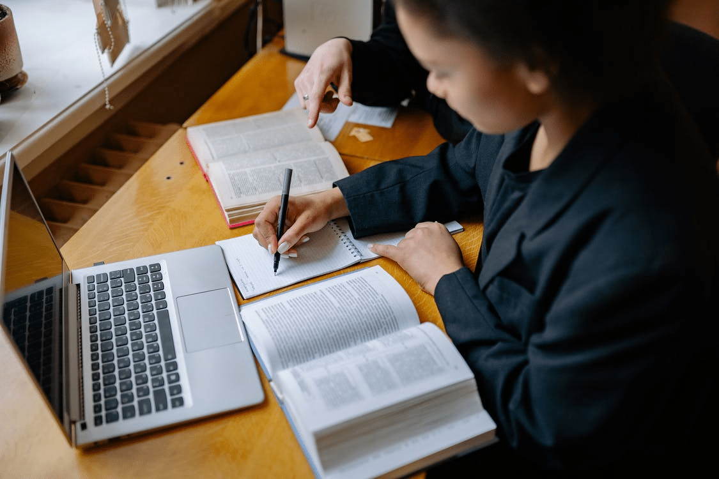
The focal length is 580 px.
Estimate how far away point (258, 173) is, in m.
1.170
